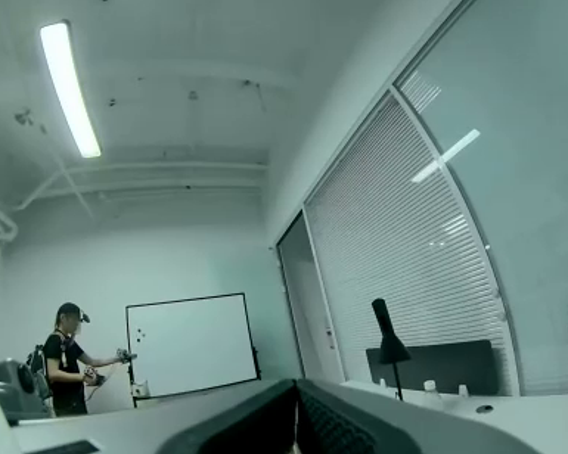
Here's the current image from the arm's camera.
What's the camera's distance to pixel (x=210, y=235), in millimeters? 2827mm.
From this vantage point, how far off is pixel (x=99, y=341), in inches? 75.3in.
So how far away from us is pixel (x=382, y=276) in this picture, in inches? 46.8in.
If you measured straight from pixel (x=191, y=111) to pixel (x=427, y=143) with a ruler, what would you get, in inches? 92.1in.
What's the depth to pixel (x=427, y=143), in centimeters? 93.5cm.
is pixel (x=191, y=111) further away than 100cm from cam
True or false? True.
